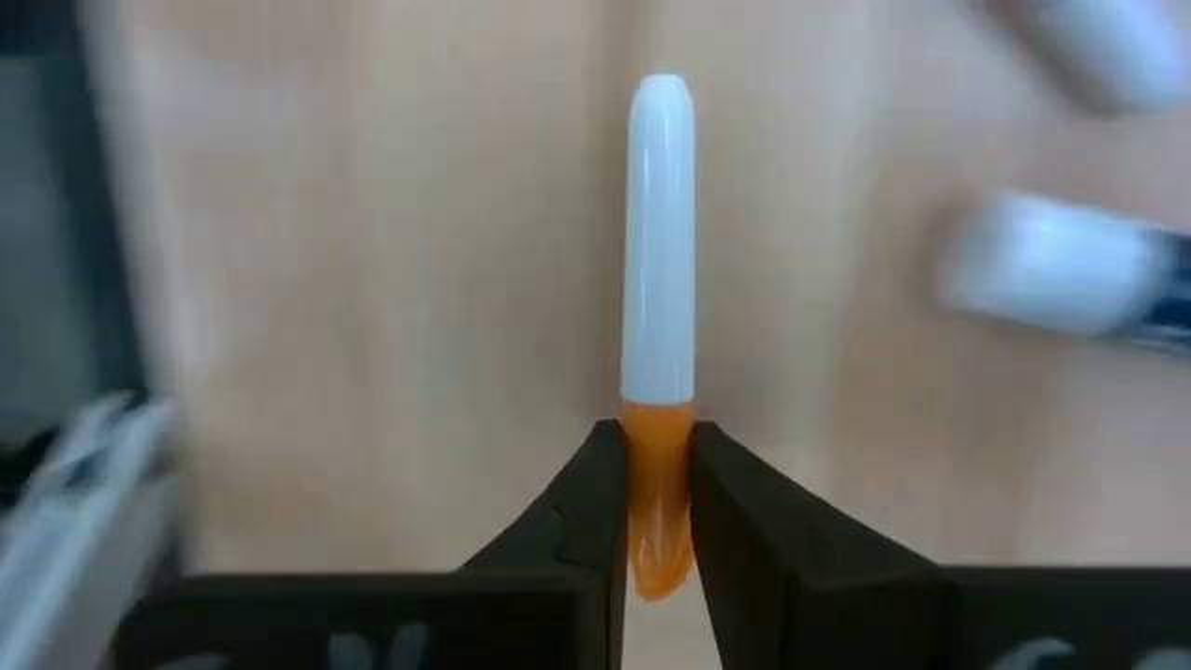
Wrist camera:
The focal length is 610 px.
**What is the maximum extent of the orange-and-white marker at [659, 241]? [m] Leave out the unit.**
0.085

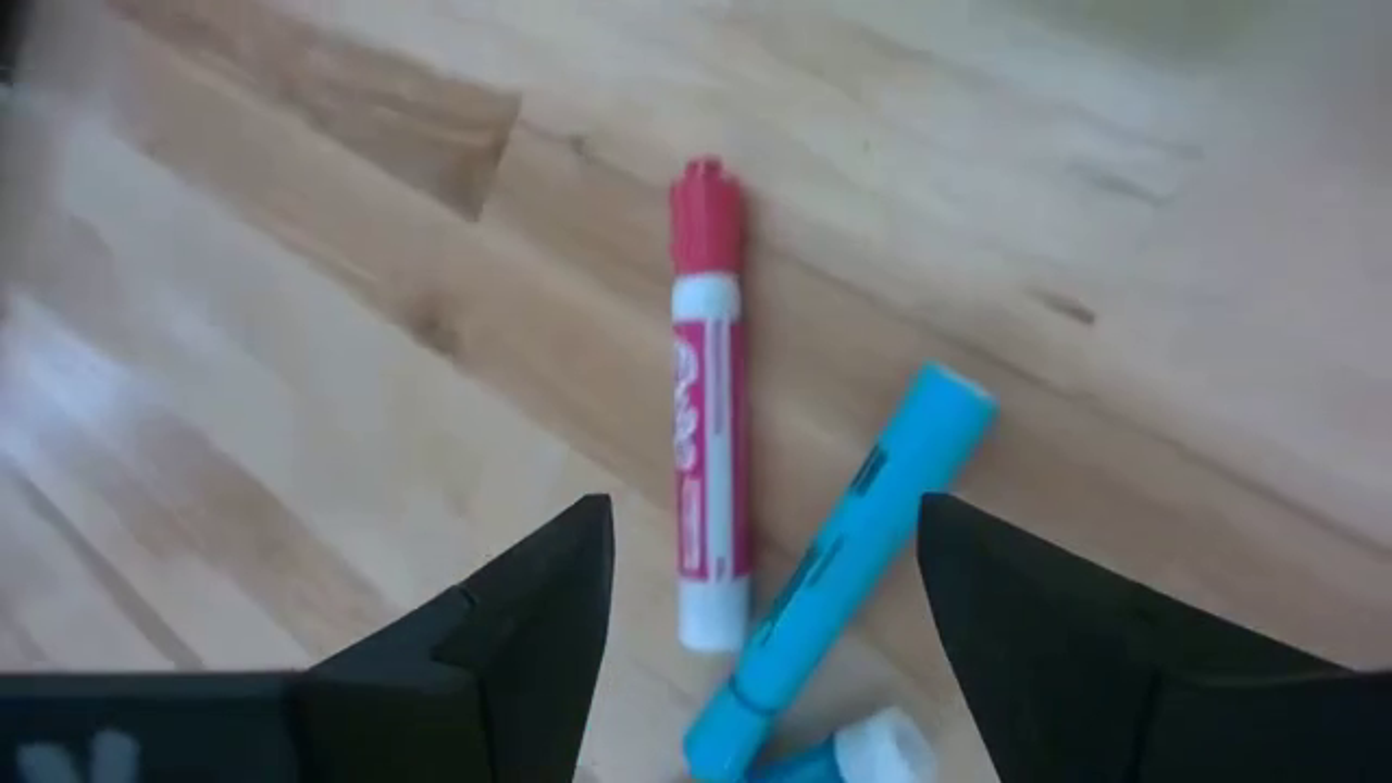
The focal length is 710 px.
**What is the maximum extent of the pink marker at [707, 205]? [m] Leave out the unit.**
0.121

